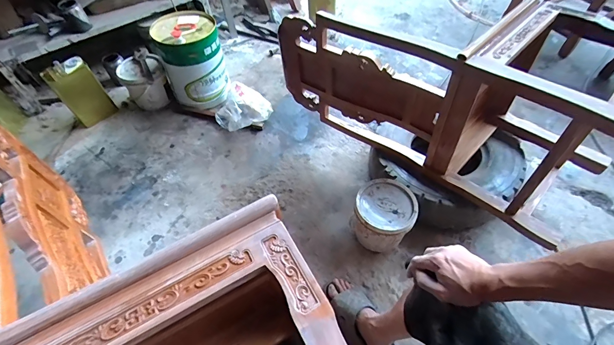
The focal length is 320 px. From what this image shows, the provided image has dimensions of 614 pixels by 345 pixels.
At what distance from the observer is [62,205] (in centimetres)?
82.6

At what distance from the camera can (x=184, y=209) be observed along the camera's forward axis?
1172 millimetres

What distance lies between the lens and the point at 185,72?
56.93 inches

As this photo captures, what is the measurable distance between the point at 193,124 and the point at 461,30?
4.907ft

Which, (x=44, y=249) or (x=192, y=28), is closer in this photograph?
(x=44, y=249)

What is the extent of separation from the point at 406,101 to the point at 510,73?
0.292 m

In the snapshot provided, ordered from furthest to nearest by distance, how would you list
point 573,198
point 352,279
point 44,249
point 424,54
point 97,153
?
point 97,153 → point 573,198 → point 352,279 → point 424,54 → point 44,249

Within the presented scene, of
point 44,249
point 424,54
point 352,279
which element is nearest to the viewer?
point 44,249

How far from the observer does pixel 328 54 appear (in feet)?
3.289

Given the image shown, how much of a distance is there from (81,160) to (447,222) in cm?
142.6

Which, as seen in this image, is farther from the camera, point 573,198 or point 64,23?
point 64,23

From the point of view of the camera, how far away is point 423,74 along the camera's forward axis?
62.82 inches

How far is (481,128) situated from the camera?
3.694ft

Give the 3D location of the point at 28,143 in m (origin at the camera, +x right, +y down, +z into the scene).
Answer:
(-1.155, -0.118, 1.334)

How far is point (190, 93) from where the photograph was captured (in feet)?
4.627

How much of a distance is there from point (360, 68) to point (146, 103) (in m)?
0.988

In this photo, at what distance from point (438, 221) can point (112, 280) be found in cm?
94.4

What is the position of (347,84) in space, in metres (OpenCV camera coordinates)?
(0.131, -0.281, 1.032)

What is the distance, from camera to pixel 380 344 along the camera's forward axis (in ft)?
2.757

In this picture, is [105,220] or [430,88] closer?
[430,88]

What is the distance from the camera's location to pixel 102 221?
3.783 ft

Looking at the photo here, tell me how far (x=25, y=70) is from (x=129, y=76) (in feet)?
1.908

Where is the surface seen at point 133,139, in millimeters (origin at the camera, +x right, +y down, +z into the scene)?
(-736, -141, 1369)
